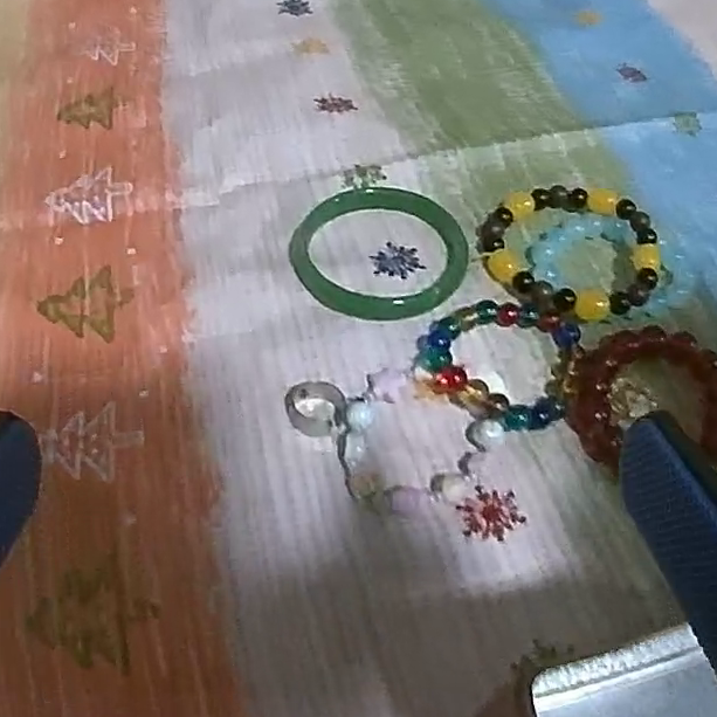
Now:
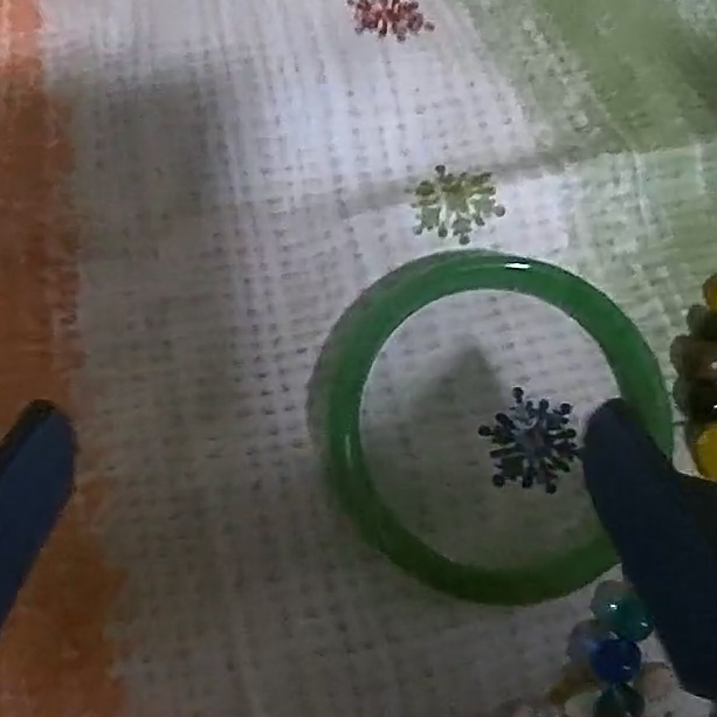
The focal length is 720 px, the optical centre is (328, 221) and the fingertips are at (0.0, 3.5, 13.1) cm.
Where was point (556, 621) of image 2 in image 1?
[407, 331]
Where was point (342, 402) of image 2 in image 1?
[303, 248]
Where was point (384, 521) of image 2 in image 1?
[320, 289]
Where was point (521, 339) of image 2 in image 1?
[391, 226]
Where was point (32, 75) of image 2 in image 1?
[158, 132]
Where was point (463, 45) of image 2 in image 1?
[372, 114]
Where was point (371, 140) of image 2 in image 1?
[322, 154]
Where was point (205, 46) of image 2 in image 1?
[242, 118]
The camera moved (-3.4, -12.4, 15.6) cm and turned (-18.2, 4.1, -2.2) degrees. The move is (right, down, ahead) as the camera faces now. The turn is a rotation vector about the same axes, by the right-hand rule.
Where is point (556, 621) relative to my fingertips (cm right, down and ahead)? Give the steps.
In image 1: (407, 331)
Lens distortion: too large to triangulate
Depth ≈ 12.2 cm
Right of the camera ≈ 4.5 cm
Down from the camera ≈ 8.0 cm
Offset = (right, down, depth) − fingertips = (4.5, 8.0, 12.2) − (0.0, 3.5, 13.1) = (4.5, 4.5, -0.9) cm
Between the fingers? no
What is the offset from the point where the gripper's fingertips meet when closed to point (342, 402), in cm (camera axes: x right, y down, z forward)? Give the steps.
In image 1: (303, 248)
Lens distortion: small
Corrected for the turn = (303, 248) rotated by (18.2, -4.1, 2.2) degrees = (252, 11)
Parallax in y = 11 − 402 = -391 px
Pixels from centre = 11 − 221 = -210 px
Depth = (focal length × move down − pixels from centre × move ahead) / parallax = (720 × (-12.4) − (-210) × 15.6) / (-391) = (-8928 − (-3276)) / (-391) = -5652 / (-391) = 14.5 cm
Right of the camera = (x − centre x) × depth / focal length = (342 − 328) × 14.5 / 720 = 0.3 cm
Down from the camera = (y − centre y) × depth / focal length = (402 − 221) × 14.5 / 720 = 3.6 cm
Offset = (right, down, depth) − fingertips = (0.3, 3.6, 14.5) − (0.0, 3.5, 13.1) = (0.3, 0.1, 1.4) cm
Between the fingers? maybe
